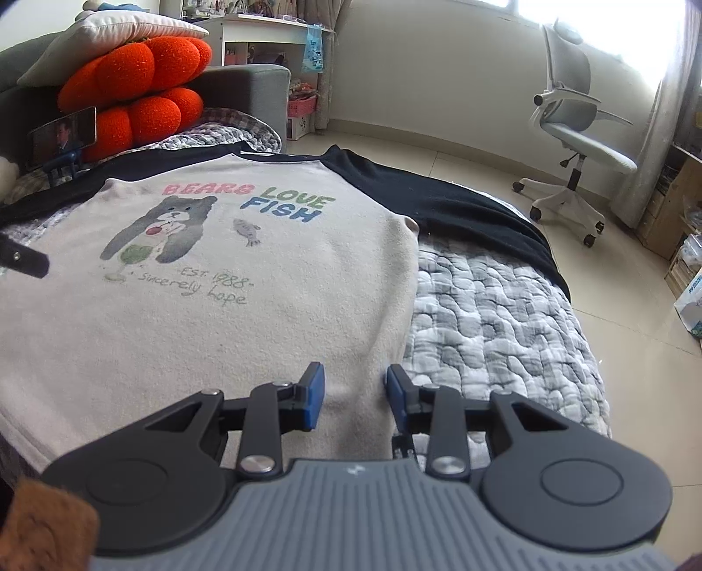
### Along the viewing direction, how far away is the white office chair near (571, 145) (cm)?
112.2

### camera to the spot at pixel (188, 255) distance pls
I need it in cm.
24.1

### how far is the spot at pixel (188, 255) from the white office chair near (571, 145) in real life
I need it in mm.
1561

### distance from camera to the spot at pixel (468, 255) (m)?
0.282

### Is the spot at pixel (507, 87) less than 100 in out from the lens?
yes

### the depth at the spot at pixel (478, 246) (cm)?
29.7

